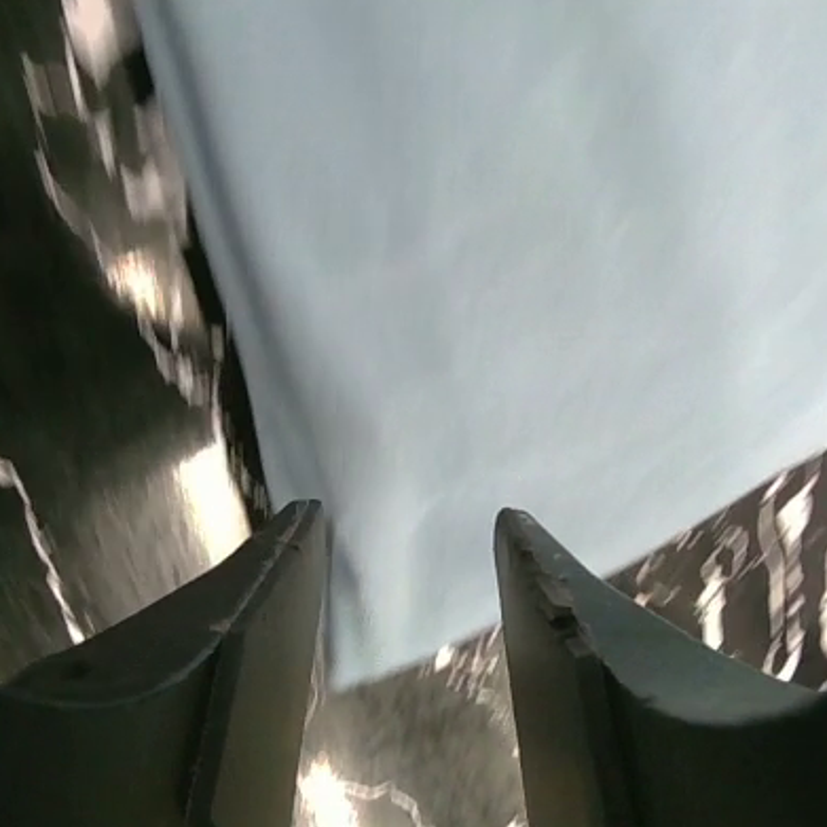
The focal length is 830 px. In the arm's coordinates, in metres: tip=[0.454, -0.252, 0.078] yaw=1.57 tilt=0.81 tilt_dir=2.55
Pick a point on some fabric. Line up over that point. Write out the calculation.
Fabric: pixel (597, 206)
Spot straight below the gripper: (312, 467)
Offset right in the picture ~ 0.068 m
Offset up in the picture ~ 0.059 m
Picture right, in the arm's axes = (cos(yaw), sin(yaw)) = (cos(1.57), sin(1.57)) = (0.001, 1.000)
Picture up, in the arm's axes = (-sin(yaw), cos(yaw)) = (-1.000, 0.001)
Move = offset right * picture right + offset up * picture up = 0.068 * (0.001, 1.000) + 0.059 * (-1.000, 0.001) = (-0.059, 0.068) m
Target = tip + move = (0.454, -0.252) + (-0.059, 0.068) = (0.395, -0.184) m
Length of the move = sqrt((-0.059)**2 + 0.068**2) = 0.090 m
Lined up before moving (within 0.02 m)? 0.090 >= 0.02, so no
